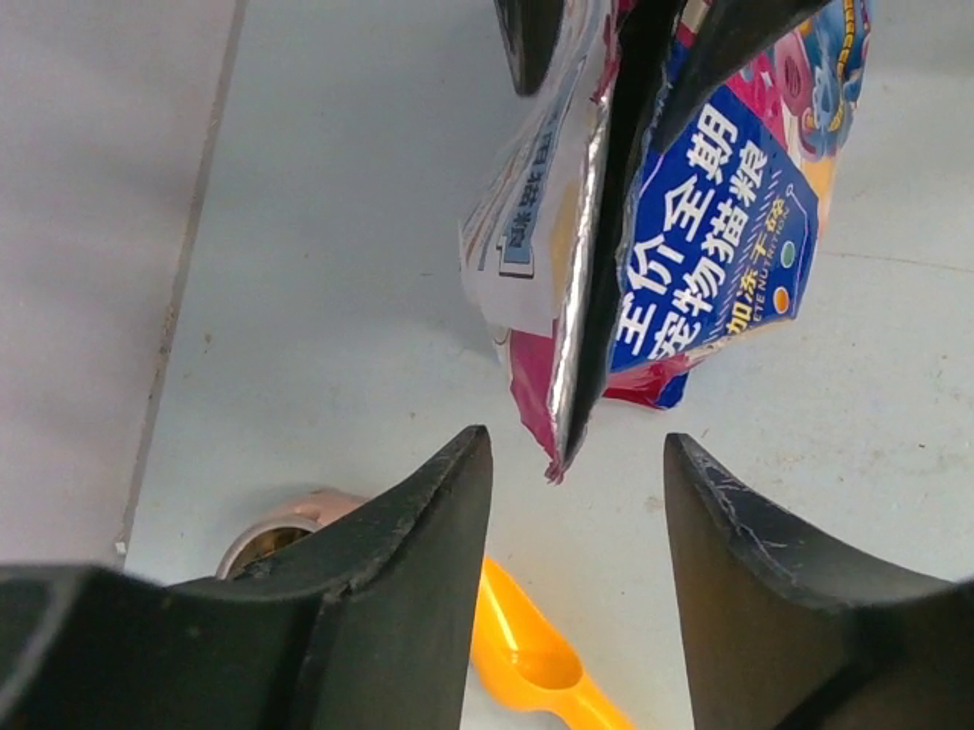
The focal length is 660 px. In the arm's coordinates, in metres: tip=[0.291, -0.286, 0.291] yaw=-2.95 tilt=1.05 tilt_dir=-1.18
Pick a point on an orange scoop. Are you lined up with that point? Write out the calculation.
Orange scoop: at (525, 660)
Where the gripper would land if lowered straight down: (572, 444)
Error right in the picture ≈ -0.113 m
Error up in the picture ≈ -0.125 m
Picture right, in the arm's axes = (cos(yaw), sin(yaw)) = (cos(-2.95), sin(-2.95)) = (-0.982, -0.190)
Picture up, in the arm's axes = (-sin(yaw), cos(yaw)) = (0.190, -0.982)
Move = error right × picture right + error up × picture up = -0.113 × (-0.982, -0.190) + (-0.125) × (0.190, -0.982) = (0.087, 0.144) m
Goal = tip + move = (0.291, -0.286) + (0.087, 0.144) = (0.378, -0.142) m
Length of the move = √(0.087² + 0.144²) = 0.168 m
Lined up (within 0.02 m)? 0.168 ≥ 0.02, so no
